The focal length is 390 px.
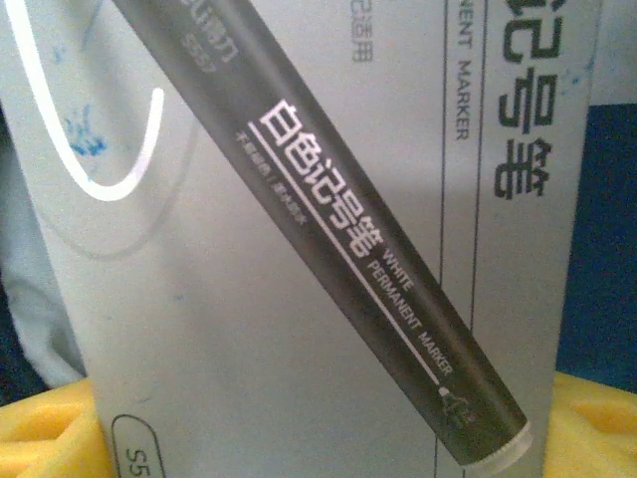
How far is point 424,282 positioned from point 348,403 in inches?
0.97

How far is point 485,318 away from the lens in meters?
0.061

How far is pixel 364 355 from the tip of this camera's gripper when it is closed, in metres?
0.035

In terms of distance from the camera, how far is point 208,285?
6.0 cm

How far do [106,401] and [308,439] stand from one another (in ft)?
0.115

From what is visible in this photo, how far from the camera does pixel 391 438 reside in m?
0.067

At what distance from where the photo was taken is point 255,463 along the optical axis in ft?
0.225

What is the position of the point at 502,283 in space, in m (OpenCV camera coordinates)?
(0.028, 0.007, 0.060)

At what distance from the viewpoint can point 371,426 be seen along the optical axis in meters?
0.067

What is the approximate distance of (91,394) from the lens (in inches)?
2.86

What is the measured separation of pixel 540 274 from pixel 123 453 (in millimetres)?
74

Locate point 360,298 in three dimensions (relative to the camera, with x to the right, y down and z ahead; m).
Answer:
(0.006, 0.009, 0.060)

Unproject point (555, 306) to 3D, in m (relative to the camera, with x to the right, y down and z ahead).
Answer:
(0.037, 0.011, 0.061)

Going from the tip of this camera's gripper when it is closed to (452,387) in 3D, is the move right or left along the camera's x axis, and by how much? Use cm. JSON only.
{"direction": "right", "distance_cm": 2.0}

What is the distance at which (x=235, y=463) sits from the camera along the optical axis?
0.068 metres

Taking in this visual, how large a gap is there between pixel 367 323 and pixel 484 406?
0.025 meters

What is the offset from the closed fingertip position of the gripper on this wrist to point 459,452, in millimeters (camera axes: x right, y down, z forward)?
(22, 3, -26)

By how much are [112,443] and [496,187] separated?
73 millimetres

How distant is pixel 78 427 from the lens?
0.206 feet

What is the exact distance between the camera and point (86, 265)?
6.1 cm
